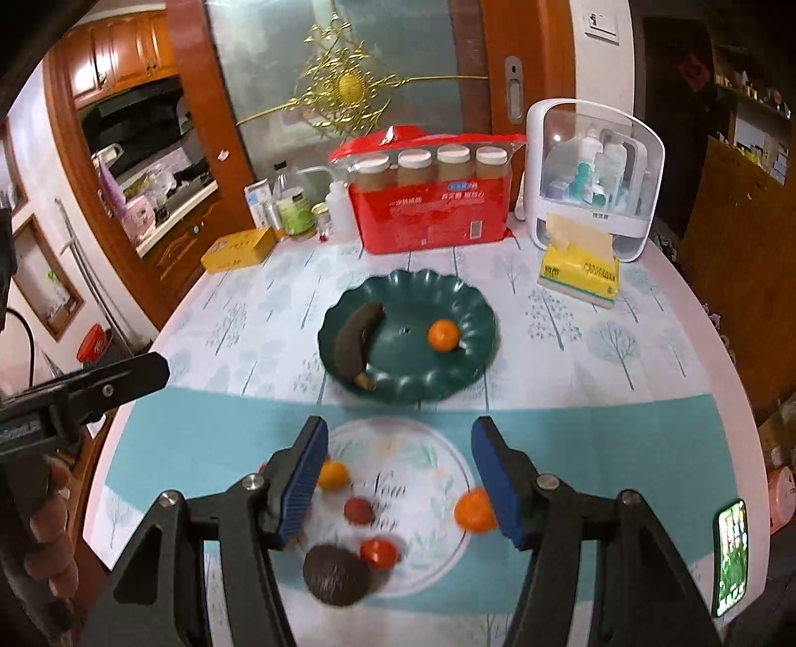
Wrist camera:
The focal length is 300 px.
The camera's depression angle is 45 deg.
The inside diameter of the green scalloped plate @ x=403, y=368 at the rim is 22 cm.
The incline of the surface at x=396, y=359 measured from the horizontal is 1 deg.
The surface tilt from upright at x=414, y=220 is 8 deg.
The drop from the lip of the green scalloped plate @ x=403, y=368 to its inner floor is 2 cm.
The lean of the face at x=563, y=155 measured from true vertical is 6 deg.
